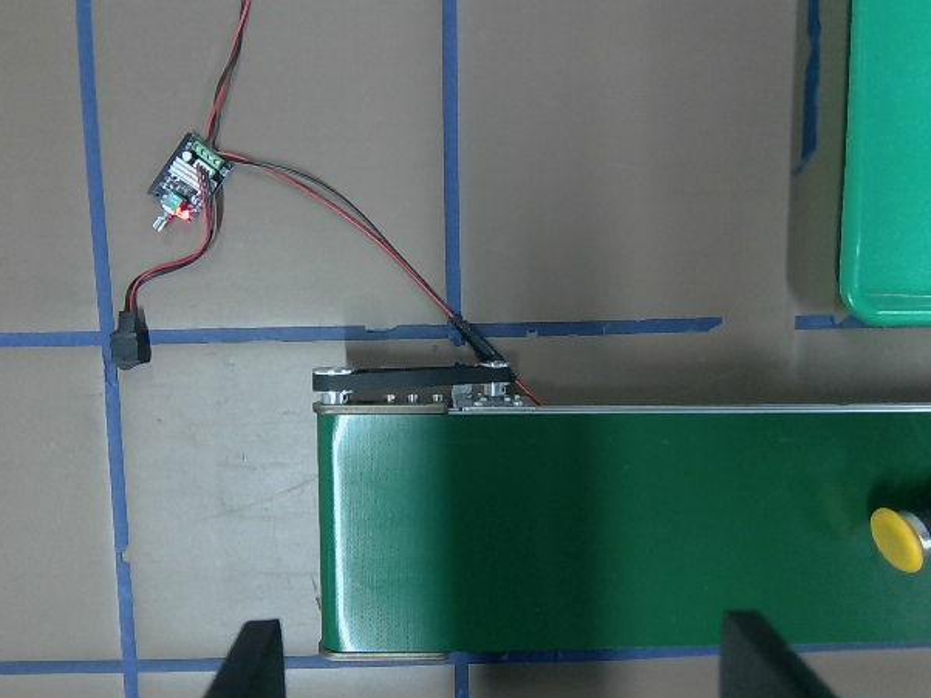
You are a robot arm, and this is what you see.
Along the gripper's forward direction, how far do the fingertips have left to the yellow button? Round it.
26 centimetres
Is the target, the yellow button, left or right of where the fingers are?
Right
